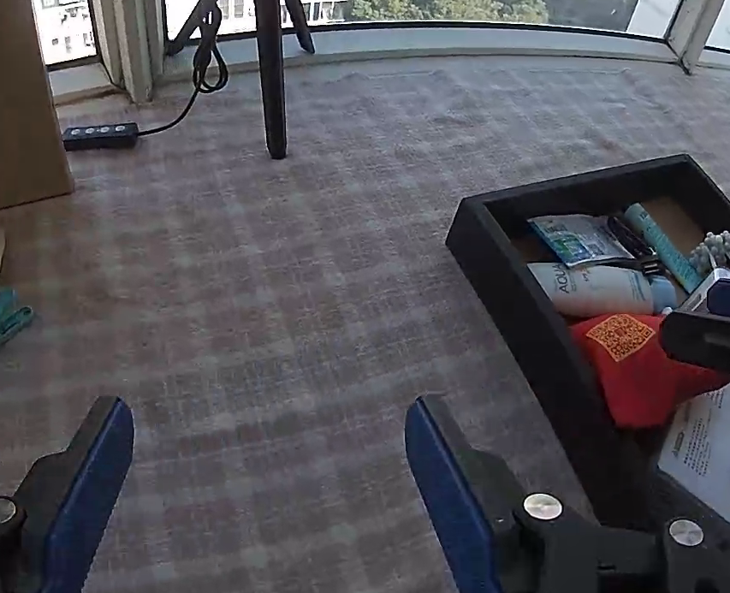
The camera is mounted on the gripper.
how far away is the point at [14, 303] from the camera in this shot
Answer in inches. approximately 11.2 in
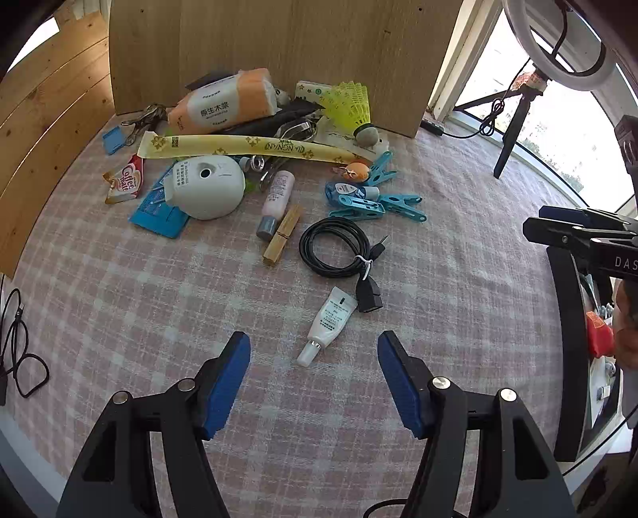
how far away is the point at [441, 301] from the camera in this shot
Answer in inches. approximately 8.1 in
